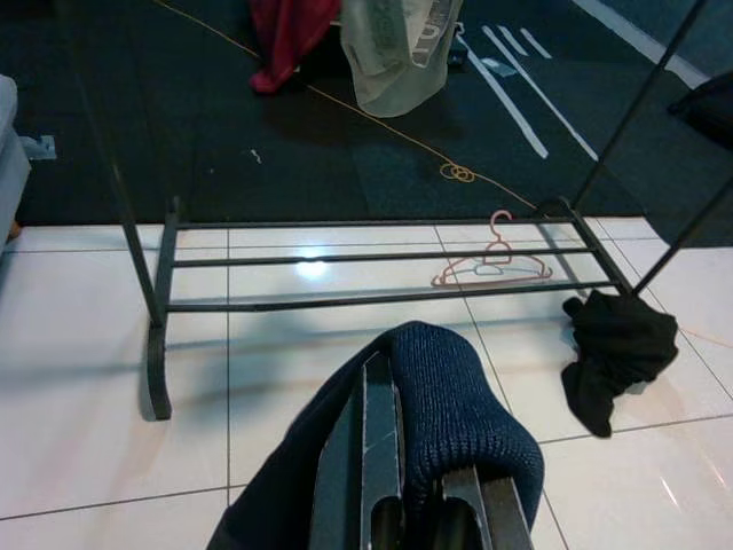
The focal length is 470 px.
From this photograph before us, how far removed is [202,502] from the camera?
30.60 inches

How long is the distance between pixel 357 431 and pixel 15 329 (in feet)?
3.59

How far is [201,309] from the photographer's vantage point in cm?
85.5

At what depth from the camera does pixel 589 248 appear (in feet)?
3.79

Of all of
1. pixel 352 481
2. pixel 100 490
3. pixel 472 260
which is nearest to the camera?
pixel 352 481

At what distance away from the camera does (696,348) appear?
1173 mm

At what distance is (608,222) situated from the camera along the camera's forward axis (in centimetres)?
143.9

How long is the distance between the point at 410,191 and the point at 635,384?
755 mm

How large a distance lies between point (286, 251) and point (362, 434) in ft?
3.56

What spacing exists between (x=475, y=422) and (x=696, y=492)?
114.0 centimetres

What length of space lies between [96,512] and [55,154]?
0.95m

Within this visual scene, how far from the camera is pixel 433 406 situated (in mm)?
79

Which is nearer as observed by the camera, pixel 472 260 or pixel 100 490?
pixel 100 490

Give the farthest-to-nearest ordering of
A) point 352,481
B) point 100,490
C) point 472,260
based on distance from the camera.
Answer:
point 472,260 > point 100,490 > point 352,481

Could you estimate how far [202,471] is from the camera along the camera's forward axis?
807 mm

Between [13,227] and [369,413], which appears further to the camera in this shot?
[13,227]

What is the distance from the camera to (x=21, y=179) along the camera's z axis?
89.9 cm

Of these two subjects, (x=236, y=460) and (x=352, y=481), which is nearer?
(x=352, y=481)

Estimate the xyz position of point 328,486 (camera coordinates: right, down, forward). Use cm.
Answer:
(-0.6, 3.2, 7.0)

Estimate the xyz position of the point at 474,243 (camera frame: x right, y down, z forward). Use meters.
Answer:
(0.287, -0.089, 1.275)

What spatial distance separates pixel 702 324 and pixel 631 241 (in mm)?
305

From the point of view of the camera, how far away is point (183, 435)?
839 millimetres

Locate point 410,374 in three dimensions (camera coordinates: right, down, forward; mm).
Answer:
(8, 19, 89)
